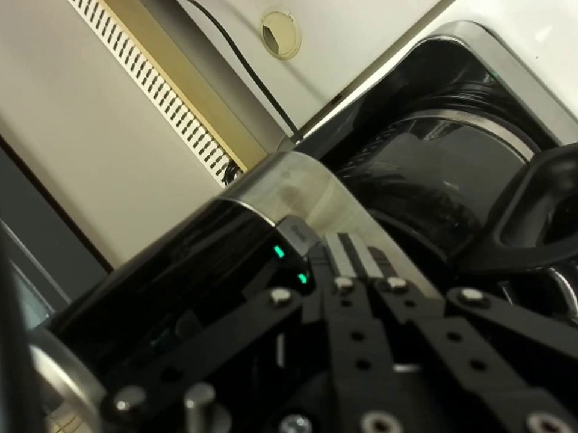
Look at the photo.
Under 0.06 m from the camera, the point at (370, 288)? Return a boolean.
false
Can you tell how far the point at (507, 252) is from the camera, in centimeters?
Somewhere near 23.0 cm.
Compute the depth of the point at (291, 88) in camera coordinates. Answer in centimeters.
Looks like 71.5 cm.
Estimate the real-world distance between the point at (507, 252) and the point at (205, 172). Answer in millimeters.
They're about 523 mm apart.
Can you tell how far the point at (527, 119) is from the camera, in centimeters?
It's roughly 32.6 cm from the lens.
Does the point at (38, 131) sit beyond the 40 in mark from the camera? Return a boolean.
false
